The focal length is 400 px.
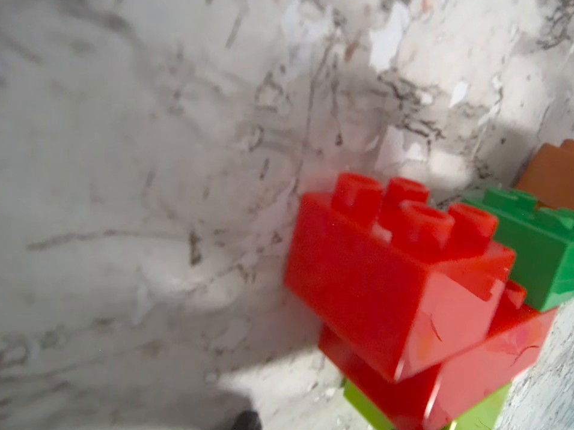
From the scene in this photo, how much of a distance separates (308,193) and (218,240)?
0.020 m

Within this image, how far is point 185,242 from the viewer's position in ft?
0.231

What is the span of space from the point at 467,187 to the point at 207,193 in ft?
0.276

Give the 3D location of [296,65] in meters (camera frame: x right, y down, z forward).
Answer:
(0.002, -0.024, 0.069)

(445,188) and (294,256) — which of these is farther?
(445,188)

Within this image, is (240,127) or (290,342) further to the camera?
(290,342)

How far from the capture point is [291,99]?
0.071m

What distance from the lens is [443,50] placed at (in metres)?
0.089

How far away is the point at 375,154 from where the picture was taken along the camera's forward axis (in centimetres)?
8.9

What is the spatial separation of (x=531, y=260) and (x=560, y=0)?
7.6 centimetres

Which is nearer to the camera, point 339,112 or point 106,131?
point 106,131

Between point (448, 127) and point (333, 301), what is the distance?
0.056 metres

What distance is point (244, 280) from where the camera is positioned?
0.265ft

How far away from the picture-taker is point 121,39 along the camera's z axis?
0.176 feet

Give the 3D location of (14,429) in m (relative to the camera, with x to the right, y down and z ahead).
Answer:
(-0.040, 0.030, 0.066)

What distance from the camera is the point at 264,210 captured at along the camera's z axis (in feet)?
0.253

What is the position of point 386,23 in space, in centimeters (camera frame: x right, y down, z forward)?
(2.0, -3.5, 7.7)

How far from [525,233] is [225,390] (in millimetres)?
76

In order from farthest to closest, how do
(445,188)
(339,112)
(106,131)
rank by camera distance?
(445,188), (339,112), (106,131)

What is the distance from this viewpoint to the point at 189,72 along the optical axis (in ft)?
0.196

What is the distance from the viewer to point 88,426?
0.073 m

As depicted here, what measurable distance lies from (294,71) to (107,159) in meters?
0.033

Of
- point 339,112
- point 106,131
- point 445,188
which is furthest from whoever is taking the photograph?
point 445,188
